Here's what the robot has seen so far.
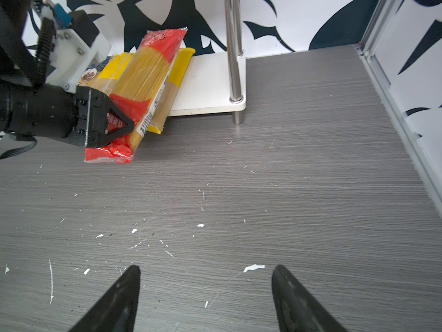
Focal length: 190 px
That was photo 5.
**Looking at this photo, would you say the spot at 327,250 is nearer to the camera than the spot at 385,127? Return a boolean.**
True

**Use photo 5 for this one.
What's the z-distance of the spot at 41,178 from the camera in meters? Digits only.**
0.444

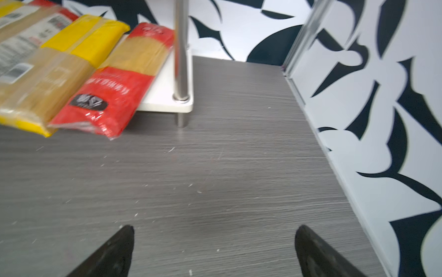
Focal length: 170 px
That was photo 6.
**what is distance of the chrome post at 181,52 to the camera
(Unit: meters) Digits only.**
0.221

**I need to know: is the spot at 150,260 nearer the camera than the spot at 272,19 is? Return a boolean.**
True

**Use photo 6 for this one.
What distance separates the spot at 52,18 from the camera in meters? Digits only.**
0.293

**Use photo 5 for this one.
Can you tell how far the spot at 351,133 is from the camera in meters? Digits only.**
0.404

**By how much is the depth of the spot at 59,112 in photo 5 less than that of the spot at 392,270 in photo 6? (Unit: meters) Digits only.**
0.090

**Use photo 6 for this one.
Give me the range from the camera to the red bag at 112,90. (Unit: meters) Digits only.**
0.227

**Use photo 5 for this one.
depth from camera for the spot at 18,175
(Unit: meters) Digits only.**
0.459

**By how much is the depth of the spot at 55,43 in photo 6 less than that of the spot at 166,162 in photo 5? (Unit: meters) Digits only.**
0.162

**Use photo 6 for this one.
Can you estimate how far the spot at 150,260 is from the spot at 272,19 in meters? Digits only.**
0.581

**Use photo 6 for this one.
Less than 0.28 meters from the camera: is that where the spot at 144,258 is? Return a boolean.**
True

